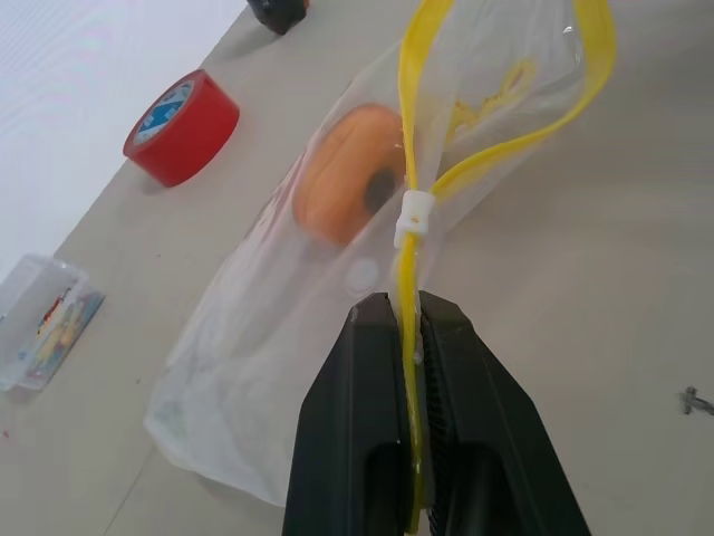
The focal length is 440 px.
From the lens, the spot at [172, 211] is about 38.8 cm away.
Out of the spot at [200, 169] and the spot at [335, 169], the one further from the camera is the spot at [200, 169].
The direct distance between the spot at [200, 169] and the spot at [335, 169] works out to 25.0 cm.
From the look of it, the spot at [322, 242] is 18.8 cm from the camera.
